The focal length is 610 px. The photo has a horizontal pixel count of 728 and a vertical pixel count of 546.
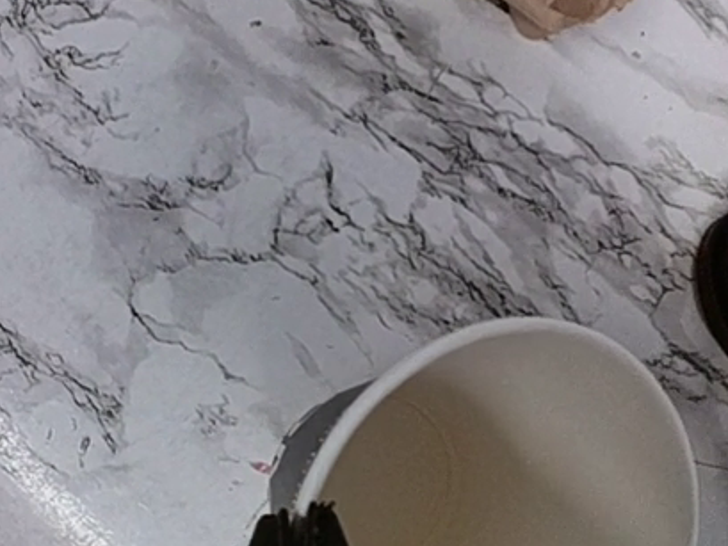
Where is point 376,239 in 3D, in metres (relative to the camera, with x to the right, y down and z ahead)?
(0.005, -0.014, 0.251)

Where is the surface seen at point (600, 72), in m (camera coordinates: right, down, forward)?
(0.124, -0.100, 0.289)

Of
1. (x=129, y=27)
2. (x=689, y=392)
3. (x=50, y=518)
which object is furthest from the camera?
(x=689, y=392)

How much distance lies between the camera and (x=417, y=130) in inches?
10.36

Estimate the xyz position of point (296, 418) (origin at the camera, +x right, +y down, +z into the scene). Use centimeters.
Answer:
(-2.5, 5.6, 23.2)

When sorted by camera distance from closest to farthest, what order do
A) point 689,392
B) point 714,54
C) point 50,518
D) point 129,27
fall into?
point 50,518 < point 129,27 < point 689,392 < point 714,54

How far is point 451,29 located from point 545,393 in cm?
20.4

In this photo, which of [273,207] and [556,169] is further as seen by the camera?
[556,169]

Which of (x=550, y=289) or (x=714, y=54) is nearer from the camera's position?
(x=550, y=289)

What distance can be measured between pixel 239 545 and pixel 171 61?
204 millimetres

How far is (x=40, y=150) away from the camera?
230 millimetres

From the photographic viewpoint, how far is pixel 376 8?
0.27 meters

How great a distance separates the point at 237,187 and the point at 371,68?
3.21 inches

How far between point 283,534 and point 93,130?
207 mm

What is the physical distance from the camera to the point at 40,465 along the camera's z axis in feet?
0.69

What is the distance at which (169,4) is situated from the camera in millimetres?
252

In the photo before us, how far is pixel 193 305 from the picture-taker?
0.23 m

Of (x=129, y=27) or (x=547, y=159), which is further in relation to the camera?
(x=547, y=159)

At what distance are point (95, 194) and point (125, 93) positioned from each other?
47 mm

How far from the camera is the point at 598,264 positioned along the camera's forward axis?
0.882ft

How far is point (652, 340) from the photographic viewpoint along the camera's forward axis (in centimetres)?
26.8

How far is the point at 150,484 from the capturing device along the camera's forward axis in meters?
0.22

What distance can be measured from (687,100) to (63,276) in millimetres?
322
